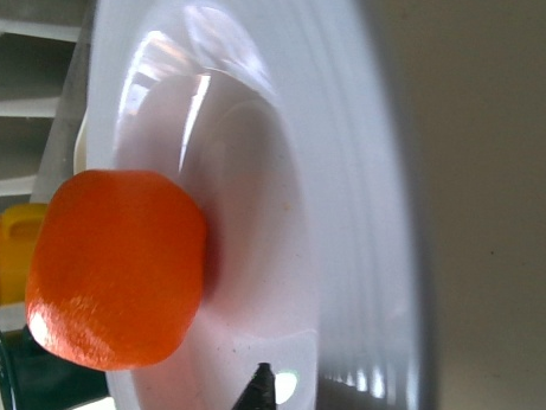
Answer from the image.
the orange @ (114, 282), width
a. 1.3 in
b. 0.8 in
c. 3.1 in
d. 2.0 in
d

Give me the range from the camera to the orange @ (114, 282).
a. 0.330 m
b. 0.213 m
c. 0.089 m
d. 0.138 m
d

